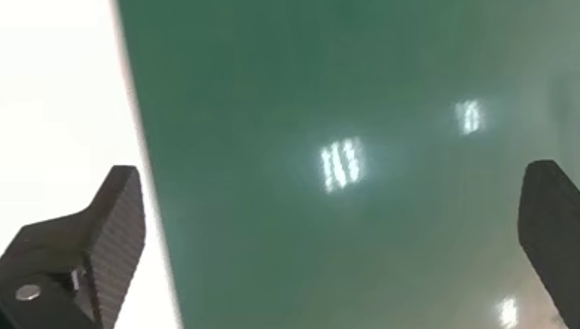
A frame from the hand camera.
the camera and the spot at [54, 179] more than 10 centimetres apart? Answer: yes
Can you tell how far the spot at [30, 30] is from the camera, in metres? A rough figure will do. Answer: about 0.28 metres
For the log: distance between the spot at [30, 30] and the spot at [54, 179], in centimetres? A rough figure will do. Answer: about 6 centimetres
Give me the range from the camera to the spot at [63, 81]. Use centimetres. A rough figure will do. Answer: about 29 centimetres
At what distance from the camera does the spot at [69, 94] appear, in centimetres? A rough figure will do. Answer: about 29 centimetres
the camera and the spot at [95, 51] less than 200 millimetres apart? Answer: no
